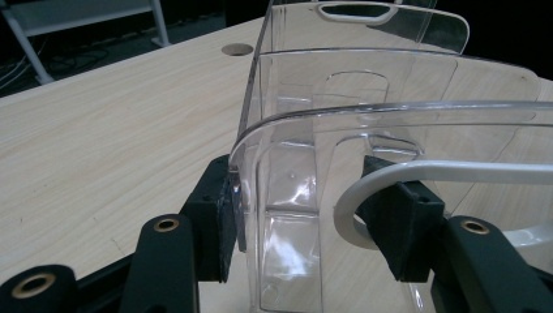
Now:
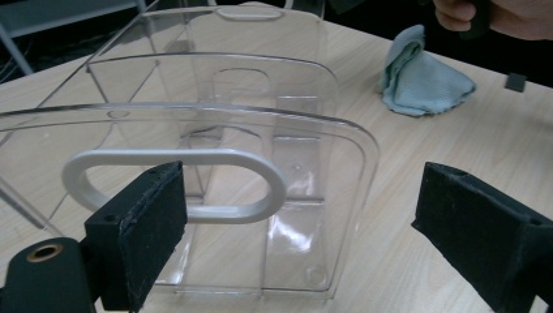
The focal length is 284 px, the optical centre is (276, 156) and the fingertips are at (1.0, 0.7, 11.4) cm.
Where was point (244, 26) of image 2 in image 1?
[345, 29]
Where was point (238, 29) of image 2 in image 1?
[338, 31]
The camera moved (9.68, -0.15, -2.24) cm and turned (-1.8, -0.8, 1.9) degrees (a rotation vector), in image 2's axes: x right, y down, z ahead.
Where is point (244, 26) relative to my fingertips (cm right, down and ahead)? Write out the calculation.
Match in image 1: (345, 29)
Lens distortion: small
With the camera's turn undone = (345, 29) rotated by (1.8, 0.8, -1.9) degrees = (346, 15)
Disparity in x = 346 - 244 = 102 px
Pixels from centre = 346 - 276 = 70 px
Depth = (focal length * move right - pixels from centre * move ahead) / disparity = (284 * 9.68 - 70 * (-2.24)) / 102 = (2749.12 - (-156.8)) / 102 = 2905.92 / 102 = 28.5 cm
Right of the camera = (x - centre x) * depth / focal length = (244 - 276) * 28.5 / 284 = -3.2 cm
Down from the camera = (y - centre y) * depth / focal length = (26 - 156) * 28.5 / 284 = -13.0 cm
From the fingertips = (right, down, depth) - fingertips = (-3.2, -13.0, 28.5) - (1.0, 0.7, 11.4) = (-4.2, -13.7, 17.1) cm
Between the fingers? no
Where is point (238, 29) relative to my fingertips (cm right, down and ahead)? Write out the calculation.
Match in image 1: (338, 31)
Lens distortion: small
With the camera's turn undone = (338, 31) rotated by (1.8, 0.8, -1.9) degrees = (339, 18)
Disparity in x = 339 - 238 = 101 px
Pixels from centre = 339 - 276 = 63 px
Depth = (focal length * move right - pixels from centre * move ahead) / disparity = (284 * 9.68 - 63 * (-2.24)) / 101 = (2749.12 - (-141.12)) / 101 = 2890.24 / 101 = 28.6 cm
Right of the camera = (x - centre x) * depth / focal length = (238 - 276) * 28.6 / 284 = -3.8 cm
Down from the camera = (y - centre y) * depth / focal length = (29 - 156) * 28.6 / 284 = -12.8 cm
From the fingertips = (right, down, depth) - fingertips = (-3.8, -12.8, 28.6) - (1.0, 0.7, 11.4) = (-4.8, -13.5, 17.2) cm
Between the fingers? no
